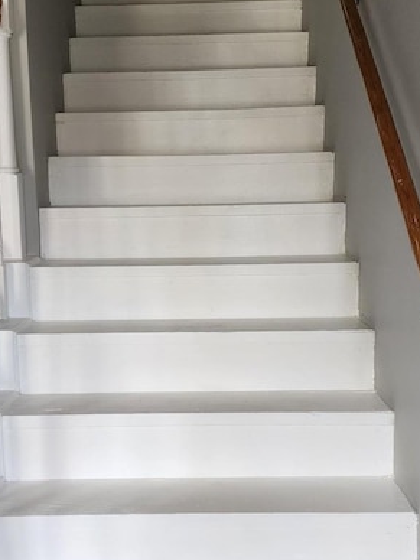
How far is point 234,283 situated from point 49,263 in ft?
2.05

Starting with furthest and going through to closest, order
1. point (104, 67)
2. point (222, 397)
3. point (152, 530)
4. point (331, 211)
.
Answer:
point (104, 67)
point (331, 211)
point (222, 397)
point (152, 530)

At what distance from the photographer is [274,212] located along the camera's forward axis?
2.69 m

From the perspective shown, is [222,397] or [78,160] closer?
[222,397]

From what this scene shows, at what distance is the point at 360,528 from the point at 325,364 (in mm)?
564

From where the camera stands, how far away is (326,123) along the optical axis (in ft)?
9.76

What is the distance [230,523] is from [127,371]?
1.99 ft

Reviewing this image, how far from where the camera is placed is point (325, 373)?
90.9 inches

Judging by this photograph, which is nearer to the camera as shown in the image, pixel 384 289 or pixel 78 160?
pixel 384 289

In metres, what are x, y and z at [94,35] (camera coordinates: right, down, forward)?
(-0.51, -1.08, 3.51)

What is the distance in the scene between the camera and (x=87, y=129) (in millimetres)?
3050

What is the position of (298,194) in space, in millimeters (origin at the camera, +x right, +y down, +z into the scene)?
(318, -310, 2882)

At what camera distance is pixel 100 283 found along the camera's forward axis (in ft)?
8.10

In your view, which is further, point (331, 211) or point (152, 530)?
point (331, 211)

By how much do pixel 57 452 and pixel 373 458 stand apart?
0.83 m

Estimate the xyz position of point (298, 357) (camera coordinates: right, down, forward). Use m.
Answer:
(0.26, 0.23, 2.31)

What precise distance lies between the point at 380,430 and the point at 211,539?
54 centimetres

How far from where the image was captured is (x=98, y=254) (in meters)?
2.70

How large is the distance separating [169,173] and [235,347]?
840 millimetres

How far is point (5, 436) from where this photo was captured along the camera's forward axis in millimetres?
2049

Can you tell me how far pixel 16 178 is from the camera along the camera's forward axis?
2453mm

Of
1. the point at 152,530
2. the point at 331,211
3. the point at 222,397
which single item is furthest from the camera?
the point at 331,211

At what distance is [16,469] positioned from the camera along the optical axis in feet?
6.74
